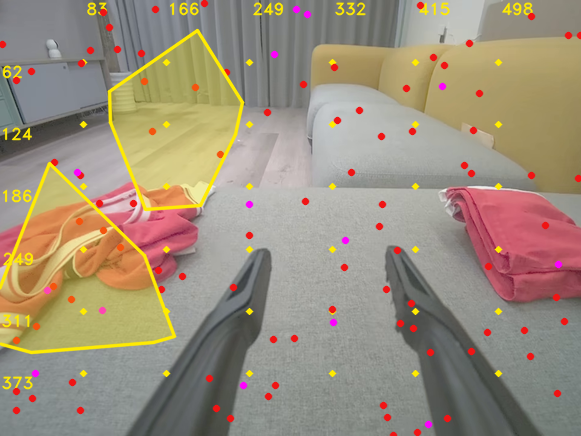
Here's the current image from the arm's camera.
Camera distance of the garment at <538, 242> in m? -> 0.25m
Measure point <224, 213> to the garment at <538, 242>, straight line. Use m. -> 0.37m
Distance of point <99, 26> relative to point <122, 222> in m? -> 3.51m
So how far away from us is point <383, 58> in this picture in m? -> 2.61m
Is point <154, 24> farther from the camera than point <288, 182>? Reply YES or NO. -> YES
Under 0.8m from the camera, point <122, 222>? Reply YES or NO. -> YES
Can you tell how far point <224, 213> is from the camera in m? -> 0.42m
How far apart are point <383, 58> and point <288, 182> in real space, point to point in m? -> 1.85m
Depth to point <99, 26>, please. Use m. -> 2.93m
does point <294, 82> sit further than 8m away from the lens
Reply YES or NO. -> NO
